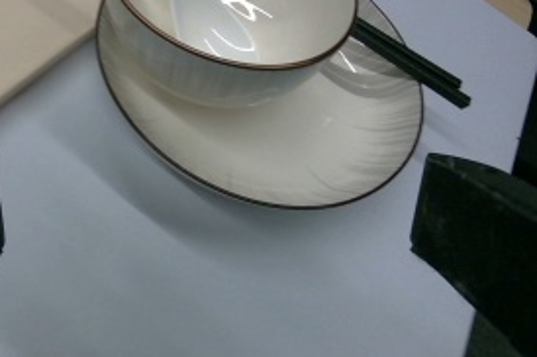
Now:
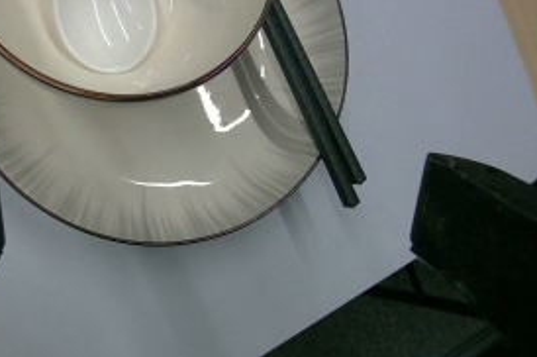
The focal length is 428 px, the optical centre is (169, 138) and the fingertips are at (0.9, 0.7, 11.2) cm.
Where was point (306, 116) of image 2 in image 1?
[397, 63]
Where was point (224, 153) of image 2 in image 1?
[344, 124]
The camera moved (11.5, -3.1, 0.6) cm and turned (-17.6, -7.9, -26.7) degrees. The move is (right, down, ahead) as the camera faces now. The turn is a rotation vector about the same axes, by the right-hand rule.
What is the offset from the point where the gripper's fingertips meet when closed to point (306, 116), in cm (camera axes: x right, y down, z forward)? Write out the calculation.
Same point in image 1: (397, 63)
Lens distortion: small
Without the rotation = (397, 63) rotated by (17.6, 7.9, 26.7) degrees = (542, 57)
Shift in x = 542 - 306 = 236 px
Pixels from centre = 542 - 169 = 373 px
Depth = (focal length * move right - pixels from centre * move ahead) / shift = (428 * 11.5 - 373 * 0.6) / 236 = (4922 - 223.8) / 236 = 4698.2 / 236 = 19.9 cm
Right of the camera = (x - centre x) * depth / focal length = (306 - 169) * 19.9 / 428 = 6.4 cm
Down from the camera = (y - centre y) * depth / focal length = (116 - 138) * 19.9 / 428 = -1.0 cm
Offset = (right, down, depth) - fingertips = (6.4, -1.0, 19.9) - (0.9, 0.7, 11.2) = (5.5, -1.7, 8.7) cm
Between the fingers? no
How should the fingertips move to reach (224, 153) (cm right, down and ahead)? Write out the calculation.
Same point in image 1: (344, 124)
Lens distortion: small
Without the rotation = (344, 124) rotated by (17.6, 7.9, 26.7) degrees = (440, 92)
Shift in x = 440 - 224 = 216 px
Pixels from centre = 440 - 169 = 271 px
Depth = (focal length * move right - pixels from centre * move ahead) / shift = (428 * 11.5 - 271 * 0.6) / 216 = (4922 - 162.6) / 216 = 4759.4 / 216 = 22.0 cm
Right of the camera = (x - centre x) * depth / focal length = (224 - 169) * 22.0 / 428 = 2.8 cm
Down from the camera = (y - centre y) * depth / focal length = (153 - 138) * 22.0 / 428 = 0.8 cm
Offset = (right, down, depth) - fingertips = (2.8, 0.8, 22.0) - (0.9, 0.7, 11.2) = (1.9, 0.1, 10.8) cm
Between the fingers? no
